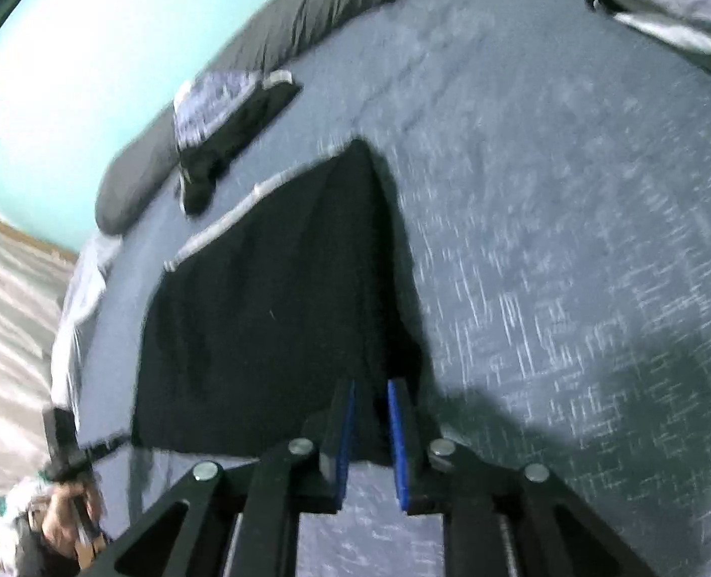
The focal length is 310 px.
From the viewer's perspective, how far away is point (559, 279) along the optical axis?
151 mm

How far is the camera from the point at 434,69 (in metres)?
0.304

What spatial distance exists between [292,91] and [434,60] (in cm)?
31.7

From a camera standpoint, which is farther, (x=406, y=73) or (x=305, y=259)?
(x=406, y=73)

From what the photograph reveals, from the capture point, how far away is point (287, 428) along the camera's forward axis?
20.4 centimetres

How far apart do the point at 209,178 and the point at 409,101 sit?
15.82 inches

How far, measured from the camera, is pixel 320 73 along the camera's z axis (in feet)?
1.692

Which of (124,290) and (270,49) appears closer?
(270,49)

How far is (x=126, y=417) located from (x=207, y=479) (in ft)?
1.960

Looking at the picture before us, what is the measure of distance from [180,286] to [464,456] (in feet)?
1.406

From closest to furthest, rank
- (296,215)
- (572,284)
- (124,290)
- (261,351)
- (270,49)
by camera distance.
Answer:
(572,284), (261,351), (296,215), (270,49), (124,290)

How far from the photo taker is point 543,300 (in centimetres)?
15.2

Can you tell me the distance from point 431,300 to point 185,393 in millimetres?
279

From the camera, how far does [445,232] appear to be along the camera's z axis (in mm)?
207

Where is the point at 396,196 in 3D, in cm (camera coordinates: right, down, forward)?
(3.4, -7.7, 24.9)

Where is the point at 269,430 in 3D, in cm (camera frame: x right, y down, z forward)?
(-6.7, 10.8, 21.4)

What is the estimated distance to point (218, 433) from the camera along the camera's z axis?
24.3cm

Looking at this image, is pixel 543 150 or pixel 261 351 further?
pixel 261 351

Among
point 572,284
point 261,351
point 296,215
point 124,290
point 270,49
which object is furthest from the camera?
point 124,290

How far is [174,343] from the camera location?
342 millimetres

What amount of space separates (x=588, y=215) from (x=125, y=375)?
76.8 centimetres

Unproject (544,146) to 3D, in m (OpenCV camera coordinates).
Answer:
(0.140, -0.110, 0.186)

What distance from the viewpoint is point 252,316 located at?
10.80 inches
